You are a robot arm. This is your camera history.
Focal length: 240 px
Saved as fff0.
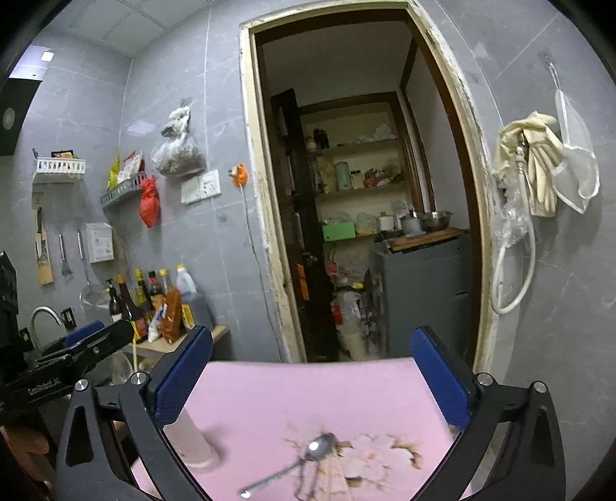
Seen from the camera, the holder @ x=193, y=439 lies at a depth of 0.222 m.
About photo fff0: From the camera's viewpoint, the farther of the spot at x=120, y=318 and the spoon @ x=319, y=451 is the spot at x=120, y=318.
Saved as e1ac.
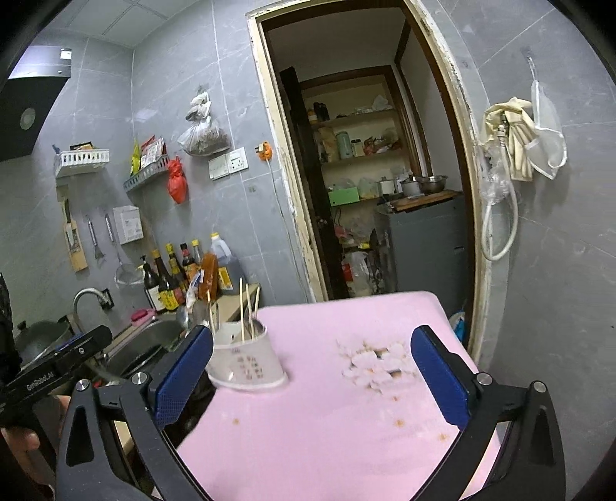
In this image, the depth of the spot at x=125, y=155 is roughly 0.819 m.
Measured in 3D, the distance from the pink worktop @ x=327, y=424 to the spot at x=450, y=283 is 1.203 m.
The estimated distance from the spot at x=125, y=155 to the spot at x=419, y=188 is 1.653 m.
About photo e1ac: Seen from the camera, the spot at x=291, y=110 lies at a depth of 1.447 m.
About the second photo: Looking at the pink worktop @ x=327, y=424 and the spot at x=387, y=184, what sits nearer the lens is the pink worktop @ x=327, y=424.
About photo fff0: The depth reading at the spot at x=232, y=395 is 0.397 m.
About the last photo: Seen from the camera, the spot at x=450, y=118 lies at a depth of 0.703 m.
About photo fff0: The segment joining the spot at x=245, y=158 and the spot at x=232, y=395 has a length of 0.665 m.
